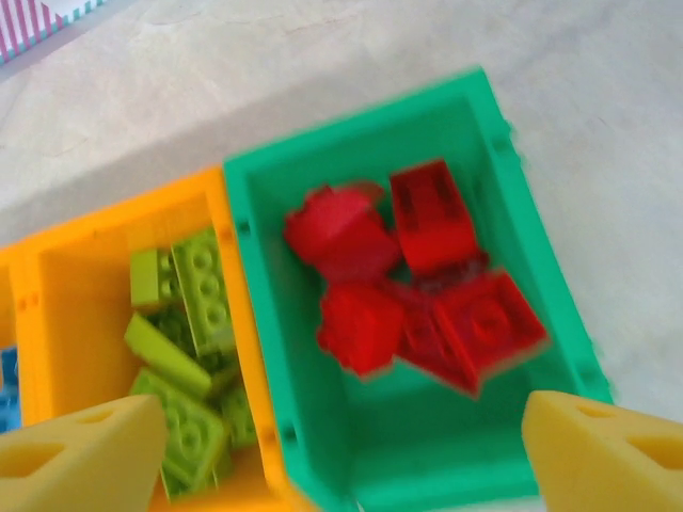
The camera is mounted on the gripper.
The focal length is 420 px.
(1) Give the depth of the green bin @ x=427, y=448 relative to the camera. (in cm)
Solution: 21.5 centimeters
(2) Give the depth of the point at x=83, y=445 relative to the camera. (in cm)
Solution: 6.8 centimeters
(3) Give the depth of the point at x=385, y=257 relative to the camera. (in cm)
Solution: 21.1 centimeters
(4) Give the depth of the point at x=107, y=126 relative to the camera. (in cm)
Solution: 31.7 centimeters
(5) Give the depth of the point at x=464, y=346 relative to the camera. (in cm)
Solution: 16.3 centimeters
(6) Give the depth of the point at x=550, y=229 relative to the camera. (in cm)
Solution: 22.5 centimeters
